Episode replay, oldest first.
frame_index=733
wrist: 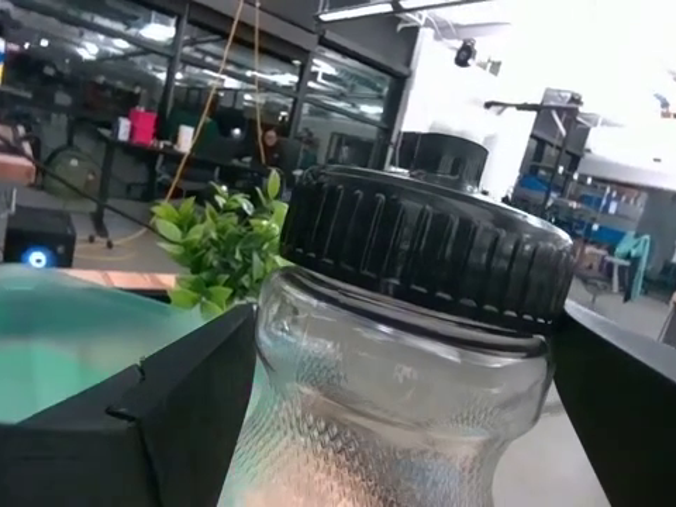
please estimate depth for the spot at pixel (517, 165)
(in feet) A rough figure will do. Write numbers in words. Thirteen feet.
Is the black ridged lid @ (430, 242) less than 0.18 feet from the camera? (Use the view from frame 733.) No.
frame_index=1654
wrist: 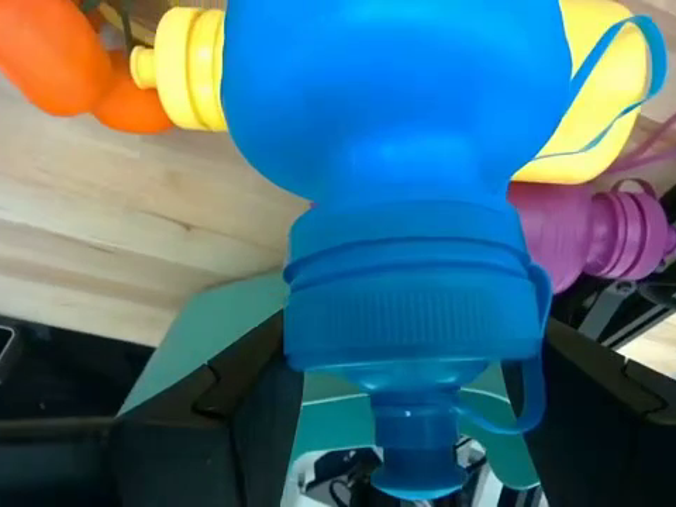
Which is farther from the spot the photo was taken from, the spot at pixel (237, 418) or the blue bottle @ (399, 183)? The blue bottle @ (399, 183).
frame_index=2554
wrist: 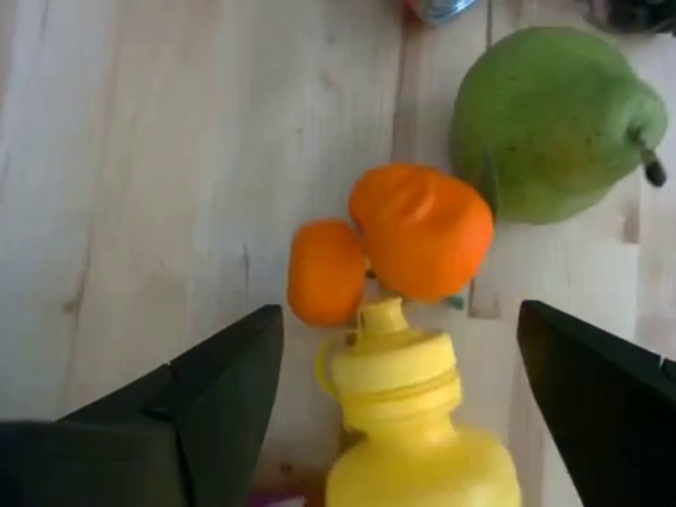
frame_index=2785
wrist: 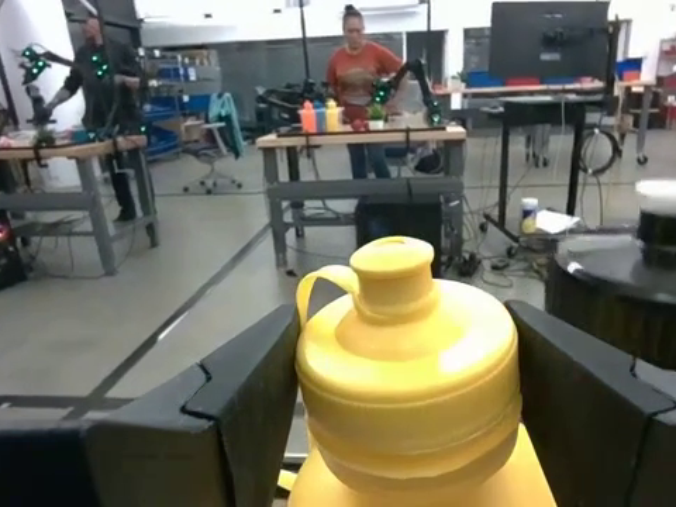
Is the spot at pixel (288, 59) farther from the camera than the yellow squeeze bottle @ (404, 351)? Yes.
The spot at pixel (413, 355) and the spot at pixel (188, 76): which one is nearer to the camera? The spot at pixel (413, 355).
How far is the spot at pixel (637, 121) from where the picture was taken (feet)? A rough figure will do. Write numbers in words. Eighteen feet.
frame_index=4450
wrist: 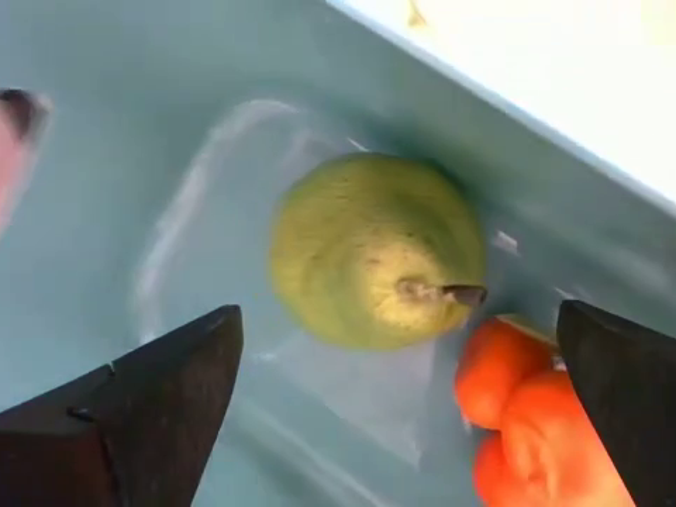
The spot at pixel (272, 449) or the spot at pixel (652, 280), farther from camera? The spot at pixel (272, 449).
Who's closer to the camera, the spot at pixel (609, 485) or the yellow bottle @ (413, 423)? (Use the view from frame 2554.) The spot at pixel (609, 485).
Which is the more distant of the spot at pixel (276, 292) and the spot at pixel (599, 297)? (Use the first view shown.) The spot at pixel (599, 297).
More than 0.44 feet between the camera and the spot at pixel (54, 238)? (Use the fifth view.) Yes.
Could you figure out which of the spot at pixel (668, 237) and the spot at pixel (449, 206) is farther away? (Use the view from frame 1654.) The spot at pixel (668, 237).
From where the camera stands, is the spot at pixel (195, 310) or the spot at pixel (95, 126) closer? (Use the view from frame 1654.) The spot at pixel (95, 126).
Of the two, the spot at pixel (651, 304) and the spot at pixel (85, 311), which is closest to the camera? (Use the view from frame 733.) The spot at pixel (85, 311).
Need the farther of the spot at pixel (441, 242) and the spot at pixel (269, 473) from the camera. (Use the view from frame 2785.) The spot at pixel (441, 242).
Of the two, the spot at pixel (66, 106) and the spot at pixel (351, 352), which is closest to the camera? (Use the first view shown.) The spot at pixel (351, 352).
